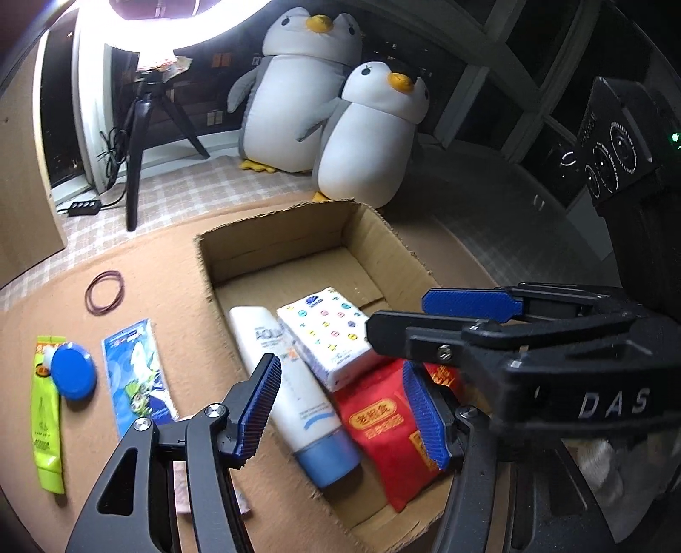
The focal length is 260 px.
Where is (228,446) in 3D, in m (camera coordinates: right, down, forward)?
(-0.034, 0.046, 0.062)

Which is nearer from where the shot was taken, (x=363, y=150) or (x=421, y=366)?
(x=421, y=366)

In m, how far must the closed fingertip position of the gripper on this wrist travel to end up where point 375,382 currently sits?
0.06

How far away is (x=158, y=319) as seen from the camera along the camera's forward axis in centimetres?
19.2

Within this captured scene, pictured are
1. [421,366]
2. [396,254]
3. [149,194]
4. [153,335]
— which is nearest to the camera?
[421,366]

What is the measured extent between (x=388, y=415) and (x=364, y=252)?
0.558 feet

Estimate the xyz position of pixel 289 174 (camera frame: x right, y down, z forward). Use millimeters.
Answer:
(-81, -179, 373)

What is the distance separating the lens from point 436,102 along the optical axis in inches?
23.32

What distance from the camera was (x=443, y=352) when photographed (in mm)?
84

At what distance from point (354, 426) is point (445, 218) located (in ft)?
1.26

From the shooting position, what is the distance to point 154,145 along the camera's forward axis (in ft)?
1.00

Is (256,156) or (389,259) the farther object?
(256,156)

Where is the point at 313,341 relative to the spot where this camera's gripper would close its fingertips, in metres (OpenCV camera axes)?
(-0.019, 0.000, 0.045)

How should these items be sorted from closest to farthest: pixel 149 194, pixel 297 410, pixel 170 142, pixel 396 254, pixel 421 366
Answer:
pixel 421 366
pixel 297 410
pixel 396 254
pixel 149 194
pixel 170 142

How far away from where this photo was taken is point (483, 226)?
45.7 cm

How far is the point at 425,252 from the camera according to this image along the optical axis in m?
0.34

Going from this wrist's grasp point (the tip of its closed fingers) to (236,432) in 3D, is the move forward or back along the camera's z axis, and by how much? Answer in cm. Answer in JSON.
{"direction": "back", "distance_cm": 6.3}

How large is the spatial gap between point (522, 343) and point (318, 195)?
31.8 cm

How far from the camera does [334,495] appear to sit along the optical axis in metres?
0.15

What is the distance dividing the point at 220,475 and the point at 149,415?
0.14 metres

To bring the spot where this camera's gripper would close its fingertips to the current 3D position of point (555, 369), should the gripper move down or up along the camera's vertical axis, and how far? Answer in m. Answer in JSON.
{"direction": "up", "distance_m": 0.017}

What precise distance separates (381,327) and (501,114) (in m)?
1.24

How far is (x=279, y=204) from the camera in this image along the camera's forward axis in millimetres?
322

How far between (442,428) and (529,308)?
93mm

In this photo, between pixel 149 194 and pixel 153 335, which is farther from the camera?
pixel 149 194

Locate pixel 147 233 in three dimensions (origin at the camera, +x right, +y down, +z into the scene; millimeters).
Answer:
(-226, -65, 237)

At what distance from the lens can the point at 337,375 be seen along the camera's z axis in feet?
0.54
